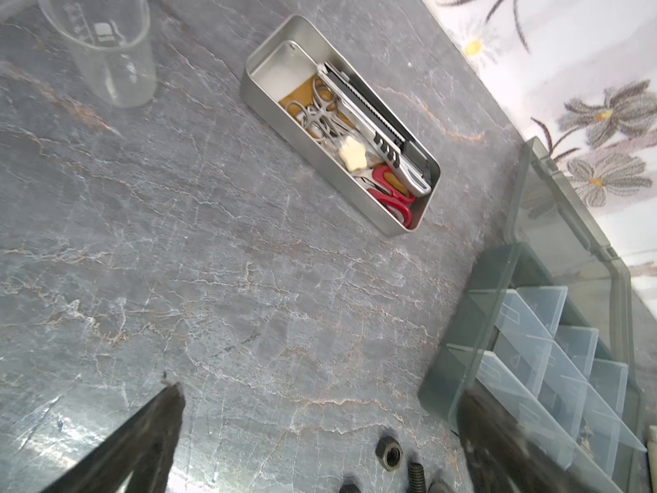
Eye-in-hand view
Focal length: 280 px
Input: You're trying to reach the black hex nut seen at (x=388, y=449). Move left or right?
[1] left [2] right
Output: 2
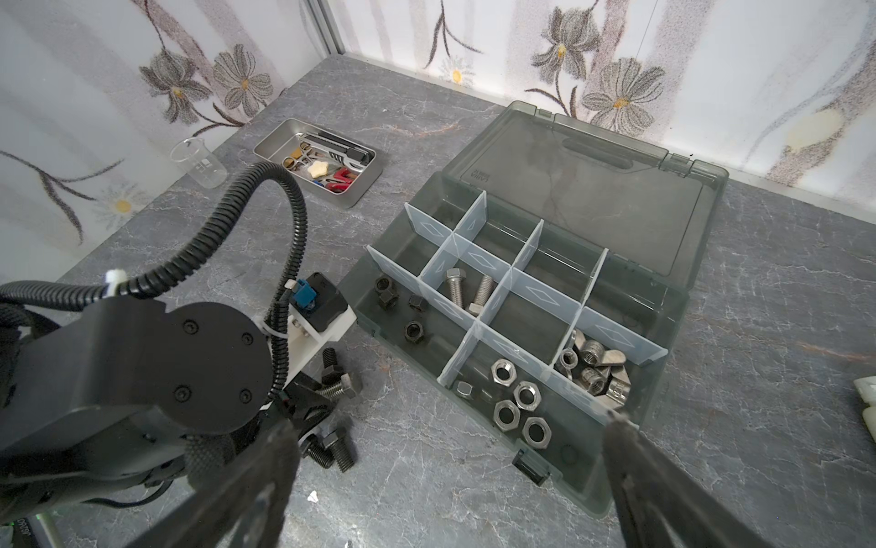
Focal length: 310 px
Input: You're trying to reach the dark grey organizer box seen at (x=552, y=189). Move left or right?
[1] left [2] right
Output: 2
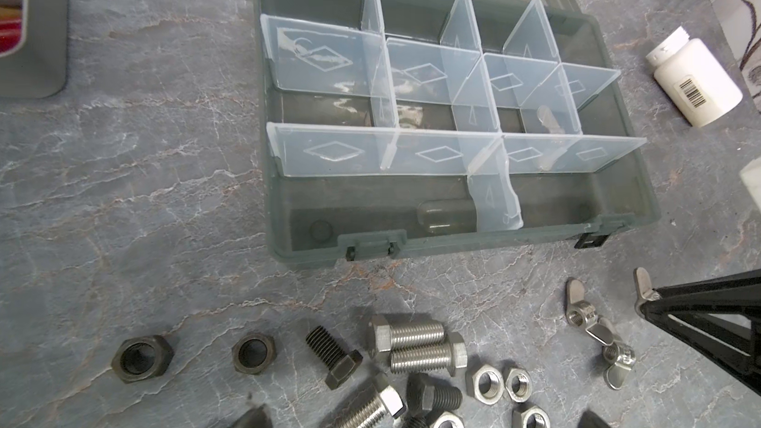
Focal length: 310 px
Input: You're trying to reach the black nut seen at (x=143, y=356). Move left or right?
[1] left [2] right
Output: 1
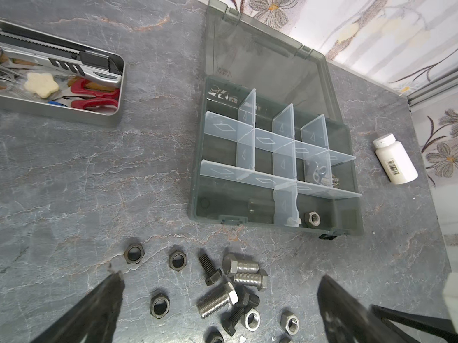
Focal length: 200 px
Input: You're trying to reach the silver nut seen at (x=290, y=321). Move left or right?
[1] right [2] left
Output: 1
